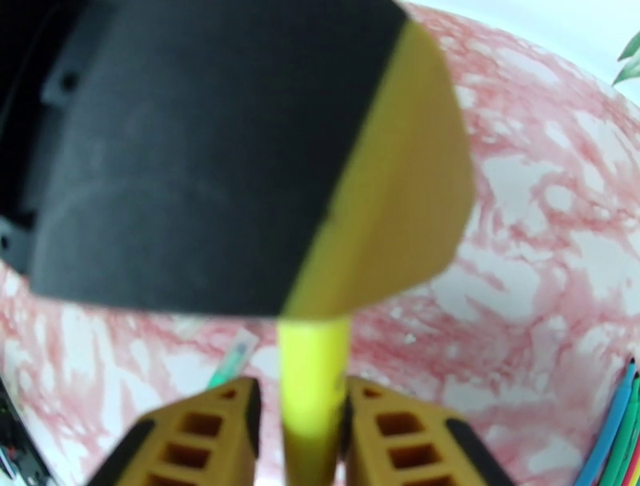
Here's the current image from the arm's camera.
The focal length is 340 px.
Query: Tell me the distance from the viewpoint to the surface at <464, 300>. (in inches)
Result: Around 7.7 inches.
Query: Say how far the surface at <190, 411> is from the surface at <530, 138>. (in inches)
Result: Straight line: 12.1 inches.
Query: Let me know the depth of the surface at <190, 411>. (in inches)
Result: Estimated at 2.7 inches.
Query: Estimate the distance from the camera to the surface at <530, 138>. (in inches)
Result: Maybe 9.1 inches.
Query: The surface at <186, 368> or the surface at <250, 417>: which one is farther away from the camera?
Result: The farther one is the surface at <186, 368>.
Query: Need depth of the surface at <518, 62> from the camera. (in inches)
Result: About 10.7 inches from the camera.
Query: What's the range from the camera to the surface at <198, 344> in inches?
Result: I'd say 8.7 inches.
